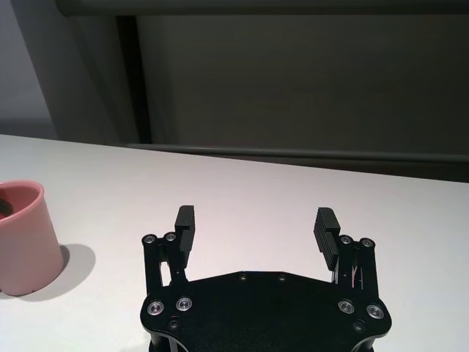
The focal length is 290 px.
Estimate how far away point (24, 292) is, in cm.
25.2
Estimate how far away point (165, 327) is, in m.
0.097
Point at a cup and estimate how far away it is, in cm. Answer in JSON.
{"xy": [23, 237], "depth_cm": 22.7}
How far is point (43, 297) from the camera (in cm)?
25.1
